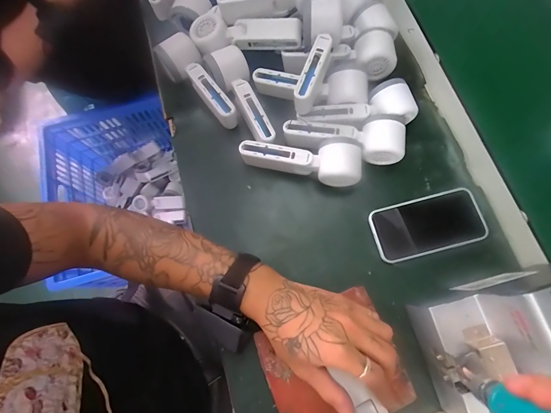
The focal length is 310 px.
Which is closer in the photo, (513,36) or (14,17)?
(14,17)

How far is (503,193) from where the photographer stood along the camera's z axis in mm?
417

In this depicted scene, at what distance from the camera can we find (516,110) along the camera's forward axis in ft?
3.615

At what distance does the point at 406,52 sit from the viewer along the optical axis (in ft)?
1.524

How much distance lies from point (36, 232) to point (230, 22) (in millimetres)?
361

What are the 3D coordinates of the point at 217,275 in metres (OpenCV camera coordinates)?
(-0.062, 0.074, 0.335)

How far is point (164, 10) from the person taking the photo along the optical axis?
0.478 metres

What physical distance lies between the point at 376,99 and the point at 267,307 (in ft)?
1.029

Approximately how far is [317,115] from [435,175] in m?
0.190

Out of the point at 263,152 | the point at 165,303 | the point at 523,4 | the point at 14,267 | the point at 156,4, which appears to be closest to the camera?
the point at 14,267

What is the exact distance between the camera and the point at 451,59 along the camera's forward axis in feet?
3.396

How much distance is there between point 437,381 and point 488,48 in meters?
1.119

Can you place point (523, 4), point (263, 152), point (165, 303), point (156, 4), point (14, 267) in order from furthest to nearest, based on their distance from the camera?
point (523, 4)
point (165, 303)
point (156, 4)
point (263, 152)
point (14, 267)

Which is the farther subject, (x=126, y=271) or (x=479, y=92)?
(x=479, y=92)

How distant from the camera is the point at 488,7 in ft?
2.991

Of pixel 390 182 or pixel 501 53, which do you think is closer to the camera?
pixel 390 182

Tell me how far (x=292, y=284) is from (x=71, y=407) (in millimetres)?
223

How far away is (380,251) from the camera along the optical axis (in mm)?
408

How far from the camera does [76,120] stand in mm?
803

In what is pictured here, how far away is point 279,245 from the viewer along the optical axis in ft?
1.396

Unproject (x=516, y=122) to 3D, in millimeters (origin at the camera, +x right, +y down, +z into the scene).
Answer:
(904, -315, 1125)

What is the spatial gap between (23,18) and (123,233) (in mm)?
377

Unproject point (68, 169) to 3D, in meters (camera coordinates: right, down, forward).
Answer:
(-0.590, -0.107, 0.887)
